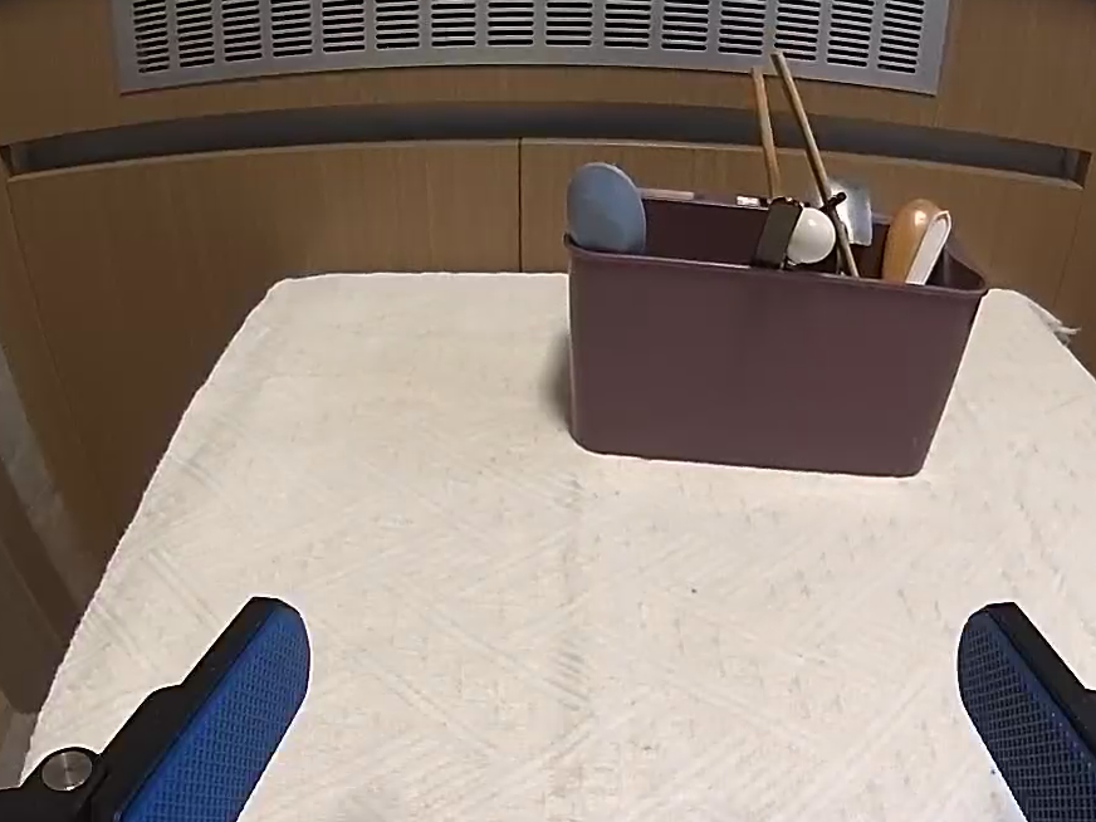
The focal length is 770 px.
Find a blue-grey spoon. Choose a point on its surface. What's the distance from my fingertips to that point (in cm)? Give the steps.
Where the fingertips would meet: at (628, 576), depth ≈ 13.1 cm
Blue-grey spoon: at (608, 209), depth ≈ 30.5 cm
Forward = object depth - fingertip depth = 30.5 - 13.1 = 17.4 cm
Right of the fingertips ≈ -0.8 cm
Down from the fingertips ≈ -10.1 cm
Distance = sqrt(forward^2 + right^2 + down^2) = sqrt(17.4^2 + (-0.8)^2 + (-10.1)^2) = 20.1 cm
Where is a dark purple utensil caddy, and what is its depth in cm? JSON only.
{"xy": [771, 362], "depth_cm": 33.7}
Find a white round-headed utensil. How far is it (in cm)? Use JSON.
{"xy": [812, 238], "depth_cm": 30.1}
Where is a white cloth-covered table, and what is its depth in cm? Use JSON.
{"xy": [500, 657], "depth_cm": 26.7}
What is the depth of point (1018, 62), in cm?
48.4
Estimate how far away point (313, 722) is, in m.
0.234
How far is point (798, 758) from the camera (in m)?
0.236
